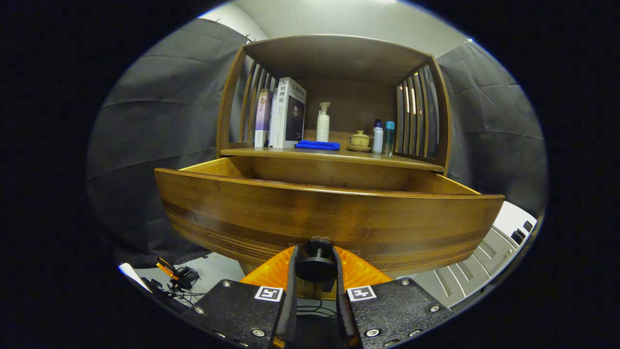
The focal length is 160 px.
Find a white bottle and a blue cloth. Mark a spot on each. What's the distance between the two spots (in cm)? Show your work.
White bottle: at (323, 118), depth ≈ 51.5 cm
Blue cloth: at (306, 144), depth ≈ 50.6 cm
Difference in the image plane ≈ 13.0 cm
Depth difference = 51.5 - 50.6 = 0.9 cm
Total distance = sqrt(difference in the image plane^2 + depth difference^2) = sqrt(13.0^2 + 0.9^2) = 13.0 cm
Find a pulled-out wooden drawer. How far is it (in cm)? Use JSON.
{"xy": [250, 205], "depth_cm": 14.7}
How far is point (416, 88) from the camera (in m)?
0.342
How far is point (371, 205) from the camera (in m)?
0.134
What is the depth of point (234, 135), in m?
0.863
